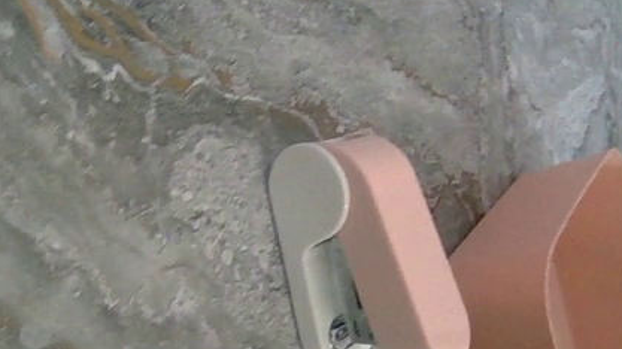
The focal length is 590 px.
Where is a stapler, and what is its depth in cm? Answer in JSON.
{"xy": [382, 245], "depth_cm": 14.3}
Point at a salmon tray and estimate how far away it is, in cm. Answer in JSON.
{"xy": [569, 284], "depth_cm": 31.6}
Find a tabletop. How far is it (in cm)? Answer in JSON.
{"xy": [33, 149], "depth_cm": 11.5}
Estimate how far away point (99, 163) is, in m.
0.12
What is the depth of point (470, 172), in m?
0.25
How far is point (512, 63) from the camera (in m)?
0.30
